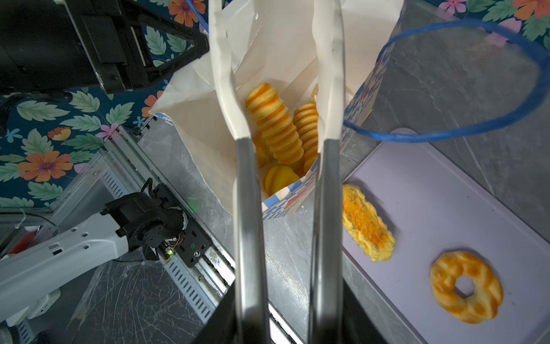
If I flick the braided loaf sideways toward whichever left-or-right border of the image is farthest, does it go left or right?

Left.

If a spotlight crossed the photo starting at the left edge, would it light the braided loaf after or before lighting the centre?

After.

